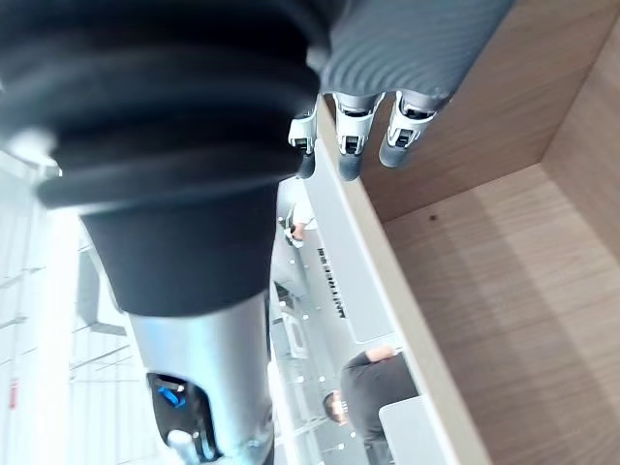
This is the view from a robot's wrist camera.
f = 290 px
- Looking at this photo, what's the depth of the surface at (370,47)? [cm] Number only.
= 7.8
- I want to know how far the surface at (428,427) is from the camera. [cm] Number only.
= 17.4
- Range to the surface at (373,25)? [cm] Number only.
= 7.0
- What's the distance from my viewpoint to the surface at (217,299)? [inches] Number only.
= 3.1
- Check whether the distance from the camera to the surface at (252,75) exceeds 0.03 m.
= yes
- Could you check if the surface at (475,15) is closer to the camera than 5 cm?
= no
